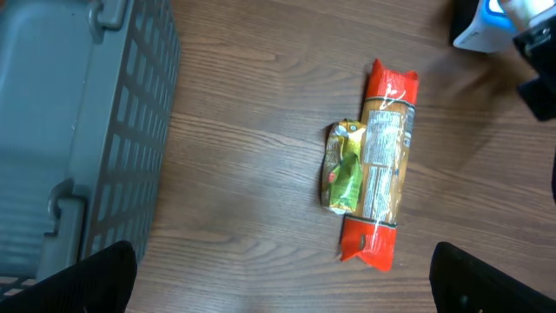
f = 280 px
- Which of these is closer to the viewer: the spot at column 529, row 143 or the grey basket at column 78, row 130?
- The grey basket at column 78, row 130.
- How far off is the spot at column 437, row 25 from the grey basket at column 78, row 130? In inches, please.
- Approximately 21.2in.
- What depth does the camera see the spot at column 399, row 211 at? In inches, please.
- Approximately 17.5in.
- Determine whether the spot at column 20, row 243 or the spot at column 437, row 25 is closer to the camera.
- The spot at column 20, row 243.
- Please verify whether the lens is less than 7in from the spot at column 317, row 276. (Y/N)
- N.
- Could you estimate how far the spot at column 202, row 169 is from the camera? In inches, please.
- Approximately 16.5in.
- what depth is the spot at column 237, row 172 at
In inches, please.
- Approximately 16.7in.
